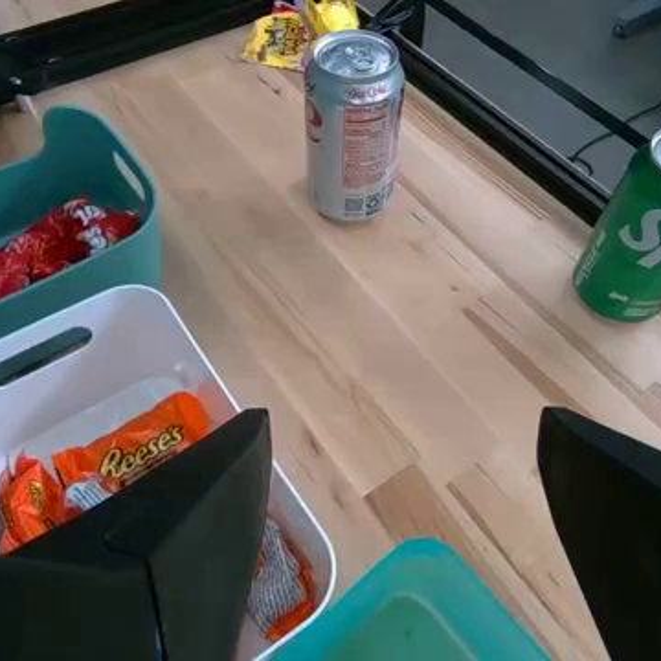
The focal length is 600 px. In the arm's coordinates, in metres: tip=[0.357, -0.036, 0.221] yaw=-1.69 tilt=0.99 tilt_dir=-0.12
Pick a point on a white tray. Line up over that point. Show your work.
White tray: pixel (33, 397)
Where the gripper would land: (377, 641)
Offset right in the image ≈ -0.188 m
Offset up in the image ≈ 0.111 m
Image right, in the arm's axes = (cos(yaw), sin(yaw)) = (cos(-1.69), sin(-1.69)) = (-0.119, -0.993)
Image up, in the arm's axes = (-sin(yaw), cos(yaw)) = (0.993, -0.119)
Move = offset right * image right + offset up * image up = -0.188 * (-0.119, -0.993) + 0.111 * (0.993, -0.119) = (0.133, 0.173) m
Target = tip + move = (0.357, -0.036) + (0.133, 0.173) = (0.490, 0.137) m
Length of the move = sqrt(0.133^2 + 0.173^2) = 0.218 m
Lined up to begin with (within 0.02 m)? 0.218 >= 0.02, so no
